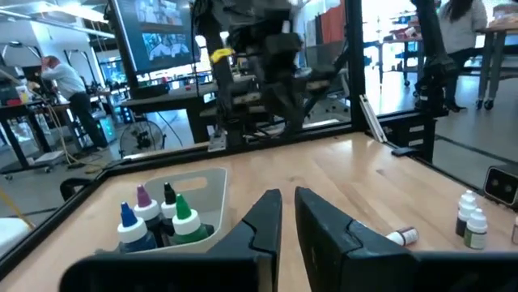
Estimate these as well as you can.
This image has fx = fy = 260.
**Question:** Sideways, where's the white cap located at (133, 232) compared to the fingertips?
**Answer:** 5.6 inches to the left.

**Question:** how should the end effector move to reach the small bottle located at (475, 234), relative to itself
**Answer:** Go 9.2 inches to the right, 5.4 inches down and 5.8 inches forward.

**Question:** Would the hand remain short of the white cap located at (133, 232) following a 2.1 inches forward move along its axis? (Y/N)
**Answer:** Y.

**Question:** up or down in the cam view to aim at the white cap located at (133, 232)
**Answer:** Shift down.

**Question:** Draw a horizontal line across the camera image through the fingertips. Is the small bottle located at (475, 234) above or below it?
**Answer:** The small bottle located at (475, 234) appears below the fingertips in the camera image.

